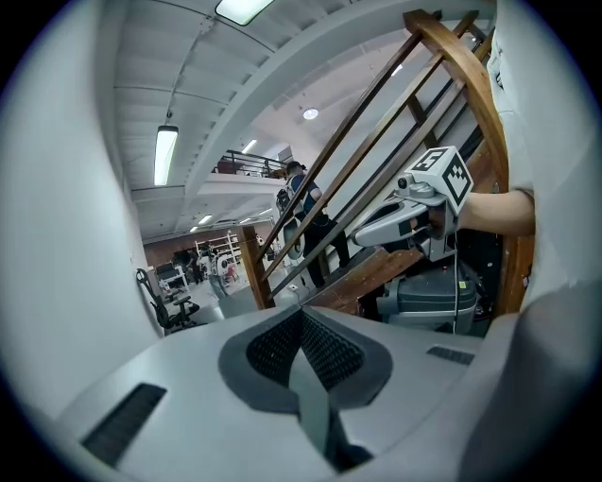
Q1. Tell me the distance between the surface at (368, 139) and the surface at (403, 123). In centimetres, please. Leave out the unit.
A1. 184.8

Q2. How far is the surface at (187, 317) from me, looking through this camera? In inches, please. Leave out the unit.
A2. 60.4

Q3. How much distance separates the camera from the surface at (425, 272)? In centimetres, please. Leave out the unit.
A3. 72.0

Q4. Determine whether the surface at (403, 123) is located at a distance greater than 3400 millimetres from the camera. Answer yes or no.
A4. no

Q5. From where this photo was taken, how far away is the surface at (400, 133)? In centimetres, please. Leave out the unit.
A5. 149.2

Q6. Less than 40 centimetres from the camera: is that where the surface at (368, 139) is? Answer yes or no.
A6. no

